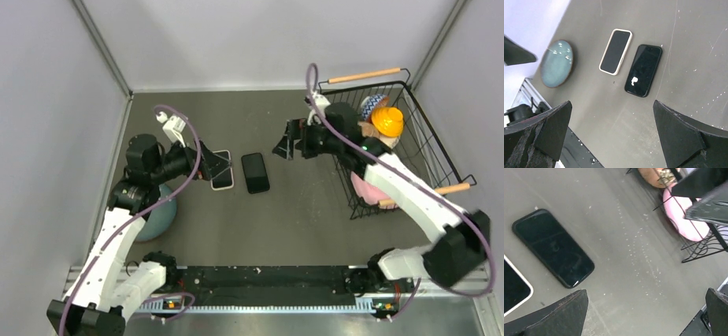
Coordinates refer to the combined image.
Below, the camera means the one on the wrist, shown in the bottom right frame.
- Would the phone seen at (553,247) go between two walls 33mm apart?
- no
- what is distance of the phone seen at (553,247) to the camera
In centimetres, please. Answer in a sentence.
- The phone seen at (553,247) has a depth from the camera of 37.7cm.
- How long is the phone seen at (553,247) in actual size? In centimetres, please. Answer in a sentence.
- A ruler laid along the phone seen at (553,247) would read about 15.3cm.
